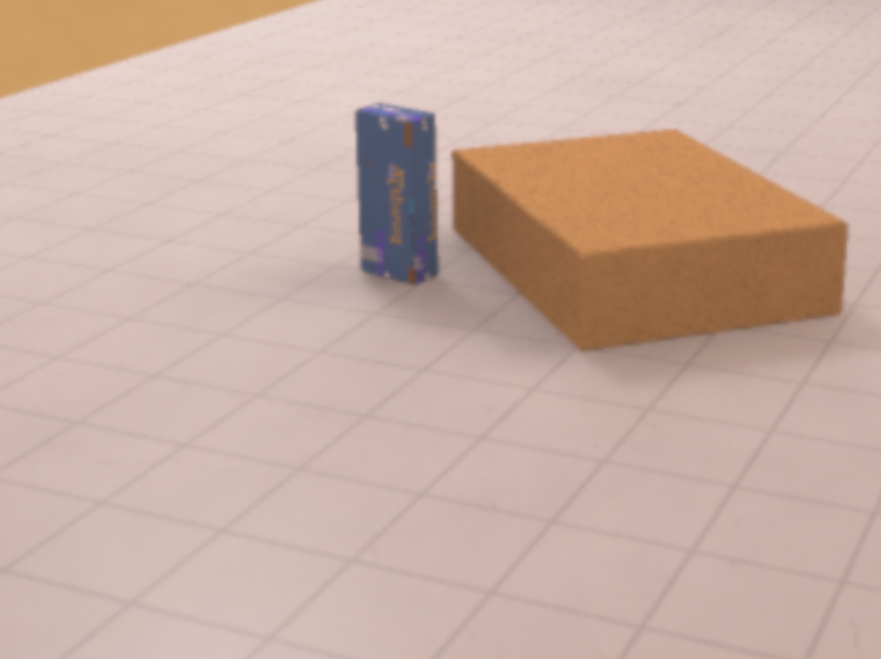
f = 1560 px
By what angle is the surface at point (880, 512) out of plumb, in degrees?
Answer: 90 deg.
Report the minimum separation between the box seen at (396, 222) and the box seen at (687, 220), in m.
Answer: 0.018 metres.
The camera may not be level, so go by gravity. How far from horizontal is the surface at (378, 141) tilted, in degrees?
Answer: 90 deg.
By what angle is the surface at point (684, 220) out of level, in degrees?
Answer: 0 deg.
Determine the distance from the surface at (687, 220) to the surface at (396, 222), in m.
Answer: 0.091 metres.
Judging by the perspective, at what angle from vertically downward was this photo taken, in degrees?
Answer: 68 deg.
